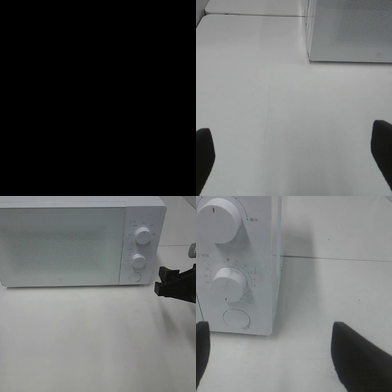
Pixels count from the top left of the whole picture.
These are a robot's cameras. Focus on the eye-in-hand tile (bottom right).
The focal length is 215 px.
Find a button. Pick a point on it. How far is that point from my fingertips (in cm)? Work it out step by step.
Where the fingertips would meet: pixel (271, 336), depth ≈ 12.0 cm
Button: pixel (235, 319), depth ≈ 28.3 cm
Forward = object depth - fingertip depth = 28.3 - 12.0 = 16.3 cm
Right of the fingertips ≈ -4.7 cm
Down from the fingertips ≈ 1.9 cm
Straight-line distance = sqrt(forward^2 + right^2 + down^2) = sqrt(16.3^2 + (-4.7)^2 + 1.9^2) = 17.1 cm
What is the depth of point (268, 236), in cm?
21.0
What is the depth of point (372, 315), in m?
0.351
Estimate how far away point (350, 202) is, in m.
0.850
